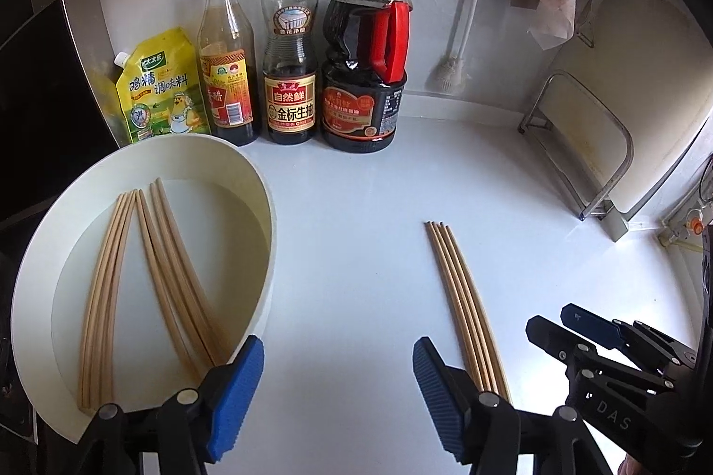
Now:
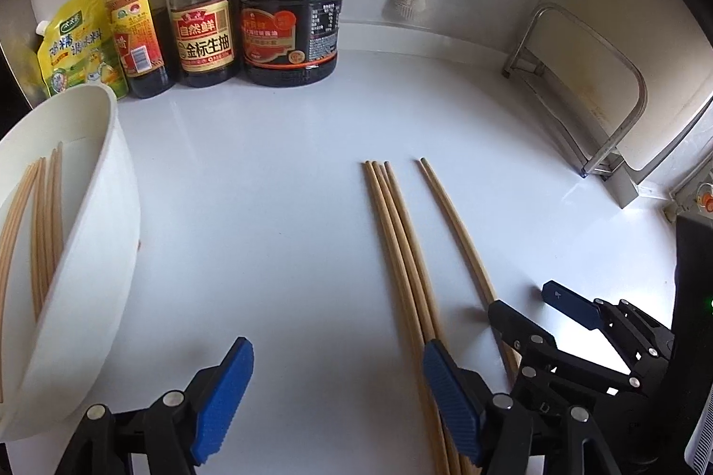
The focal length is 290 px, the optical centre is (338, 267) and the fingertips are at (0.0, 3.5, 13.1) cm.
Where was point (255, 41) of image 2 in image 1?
[338, 115]
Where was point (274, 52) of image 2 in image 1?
[353, 126]
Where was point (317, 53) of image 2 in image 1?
[385, 128]
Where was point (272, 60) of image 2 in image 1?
[351, 132]
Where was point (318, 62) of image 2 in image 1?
[385, 135]
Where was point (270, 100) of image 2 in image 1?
[344, 163]
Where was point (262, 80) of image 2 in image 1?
[337, 145]
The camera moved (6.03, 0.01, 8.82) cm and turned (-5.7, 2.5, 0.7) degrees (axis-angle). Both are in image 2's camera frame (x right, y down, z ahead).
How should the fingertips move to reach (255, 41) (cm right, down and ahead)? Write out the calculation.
Match in image 1: (338, 115)
Lens distortion: too large to triangulate
Estimated depth ≈ 19.7 cm
Right of the camera ≈ -7.6 cm
Down from the camera ≈ -20.6 cm
Offset = (right, down, depth) - fingertips = (-7.6, -20.6, 19.7) - (0.0, 3.5, 13.1) = (-7.6, -24.1, 6.6) cm
Between the fingers? no
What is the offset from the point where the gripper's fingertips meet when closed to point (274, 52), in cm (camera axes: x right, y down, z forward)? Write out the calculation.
Match in image 1: (353, 126)
Lens distortion: too large to triangulate
Estimated depth ≈ 20.4 cm
Right of the camera ≈ -5.8 cm
Down from the camera ≈ -19.5 cm
Offset = (right, down, depth) - fingertips = (-5.8, -19.5, 20.4) - (0.0, 3.5, 13.1) = (-5.8, -23.0, 7.3) cm
Between the fingers? no
